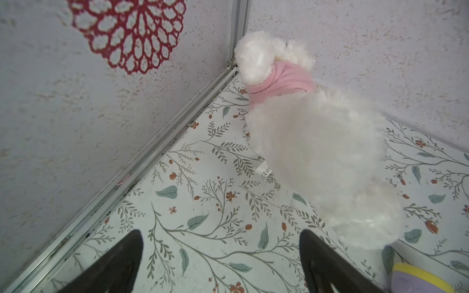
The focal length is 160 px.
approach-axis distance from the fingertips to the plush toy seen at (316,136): 3 centimetres.
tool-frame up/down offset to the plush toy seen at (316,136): Up by 5 centimetres.
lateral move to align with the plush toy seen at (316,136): Right by 6 centimetres.
